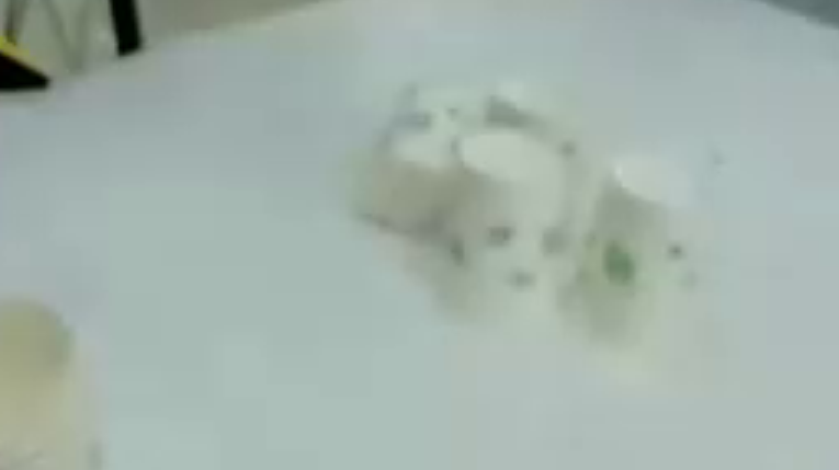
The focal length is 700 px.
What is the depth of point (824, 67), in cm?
68.9
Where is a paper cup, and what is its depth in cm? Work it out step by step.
Position in the image: (505, 254)
Edges: (445, 220), (564, 220)
Size in the image = 564 - 445 = 119 px
Physical size ≈ 5.6 cm
Distance = focal length · physical size / size in the image = 700 · 5.6 / 119 = 32.9 cm
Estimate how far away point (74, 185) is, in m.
0.463
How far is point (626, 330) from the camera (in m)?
0.326
